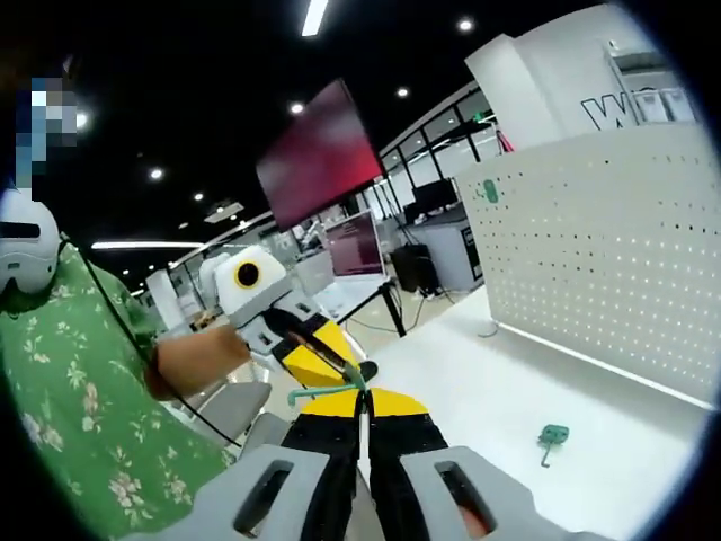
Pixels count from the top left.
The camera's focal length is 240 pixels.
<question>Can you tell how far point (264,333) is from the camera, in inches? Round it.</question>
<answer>8 inches</answer>
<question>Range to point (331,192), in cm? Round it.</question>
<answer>72 centimetres</answer>
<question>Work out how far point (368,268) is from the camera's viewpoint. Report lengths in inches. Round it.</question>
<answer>34 inches</answer>
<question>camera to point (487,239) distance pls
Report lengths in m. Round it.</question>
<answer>0.43 metres</answer>
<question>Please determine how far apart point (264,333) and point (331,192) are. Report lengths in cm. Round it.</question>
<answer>61 centimetres</answer>
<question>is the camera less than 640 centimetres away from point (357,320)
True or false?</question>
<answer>true</answer>
